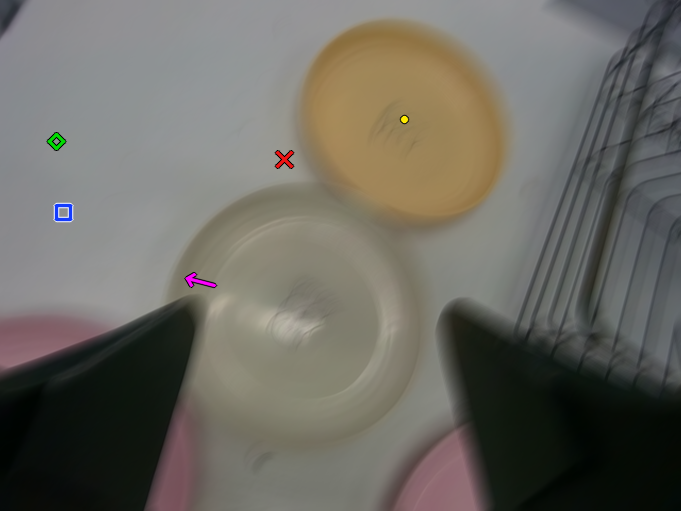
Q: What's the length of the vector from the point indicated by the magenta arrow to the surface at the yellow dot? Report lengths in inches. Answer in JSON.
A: {"answer_in": 9.7}
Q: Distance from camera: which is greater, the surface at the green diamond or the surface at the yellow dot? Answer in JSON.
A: {"answer": "surface at the yellow dot"}
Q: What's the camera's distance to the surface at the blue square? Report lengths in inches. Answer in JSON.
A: {"answer_in": 11.9}
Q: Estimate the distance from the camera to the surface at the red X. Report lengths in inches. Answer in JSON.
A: {"answer_in": 14.1}
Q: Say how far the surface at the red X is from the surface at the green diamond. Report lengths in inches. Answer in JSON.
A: {"answer_in": 6.9}
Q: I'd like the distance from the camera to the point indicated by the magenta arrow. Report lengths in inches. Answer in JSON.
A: {"answer_in": 12.1}
